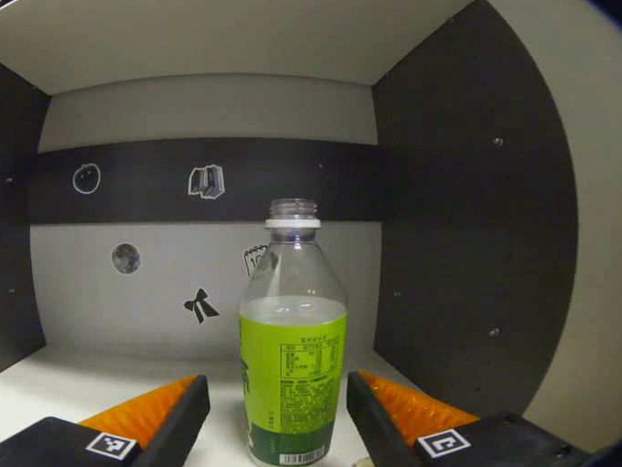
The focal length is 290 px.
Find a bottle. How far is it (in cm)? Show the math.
Position in the image: (291, 313)
Endpoints: (240, 335), (345, 335)
Size in pixels = 345 - 240 = 105 px
True size ≈ 5.5 cm
Depth = focal length × true size / size in pixels = 290 × 5.5 / 105 = 15.2 cm
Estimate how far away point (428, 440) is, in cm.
6.6
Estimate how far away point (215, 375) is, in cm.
32.5
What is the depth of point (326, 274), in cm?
15.6
